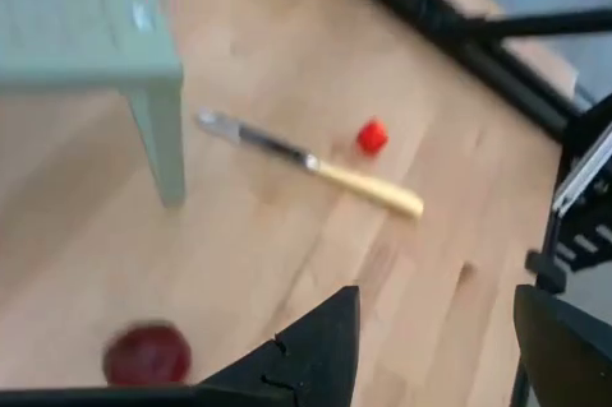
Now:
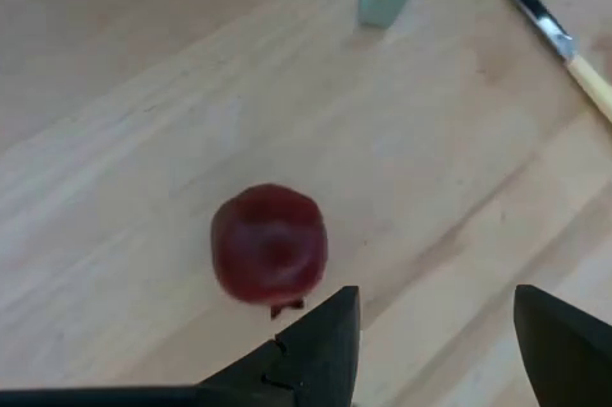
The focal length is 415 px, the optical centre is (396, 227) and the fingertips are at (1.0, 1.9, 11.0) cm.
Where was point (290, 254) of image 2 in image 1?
[163, 360]
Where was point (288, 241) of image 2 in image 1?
[160, 356]
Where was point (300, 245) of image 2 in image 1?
[168, 352]
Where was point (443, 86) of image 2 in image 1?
[237, 219]
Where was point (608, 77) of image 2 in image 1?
[350, 165]
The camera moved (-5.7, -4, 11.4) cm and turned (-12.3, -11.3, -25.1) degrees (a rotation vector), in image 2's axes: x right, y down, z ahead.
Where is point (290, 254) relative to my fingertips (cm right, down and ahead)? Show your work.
Same point in image 1: (163, 360)
Lens distortion: small
Corrected for the turn = (163, 360) rotated by (12.3, 11.3, 25.1) degrees = (251, 180)
Parallax in y = 180 − 254 = -74 px
Pixels from centre = 180 − 227 = -47 px
Depth = (focal length × move down − pixels from centre × move ahead) / parallax = (415 × (-4) − (-47) × 11.4) / (-74) = (-1660 − (-535.8)) / (-74) = -1124.2 / (-74) = 15.2 cm
Right of the camera = (x − centre x) × depth / focal length = (290 − 396) × 15.2 / 415 = -3.9 cm
Down from the camera = (y − centre y) × depth / focal length = (254 − 227) × 15.2 / 415 = 1.0 cm
Offset = (right, down, depth) − fingertips = (-3.9, 1.0, 15.2) − (1.0, 1.9, 11.0) = (-4.9, -0.9, 4.2) cm
Would closing now pinch that exact spot? no
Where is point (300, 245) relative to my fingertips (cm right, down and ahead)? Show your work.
Same point in image 1: (168, 352)
Lens distortion: small
Corrected for the turn = (168, 352) rotated by (12.3, 11.3, 25.1) degrees = (257, 176)
Parallax in y = 176 − 245 = -69 px
Pixels from centre = 176 − 227 = -51 px
Depth = (focal length × move down − pixels from centre × move ahead) / parallax = (415 × (-4) − (-51) × 11.4) / (-69) = (-1660 − (-581.4)) / (-69) = -1078.6 / (-69) = 15.6 cm
Right of the camera = (x − centre x) × depth / focal length = (300 − 396) × 15.6 / 415 = -3.6 cm
Down from the camera = (y − centre y) × depth / focal length = (245 − 227) × 15.6 / 415 = 0.7 cm
Offset = (right, down, depth) − fingertips = (-3.6, 0.7, 15.6) − (1.0, 1.9, 11.0) = (-4.6, -1.2, 4.6) cm
Would closing now pinch that exact spot? no
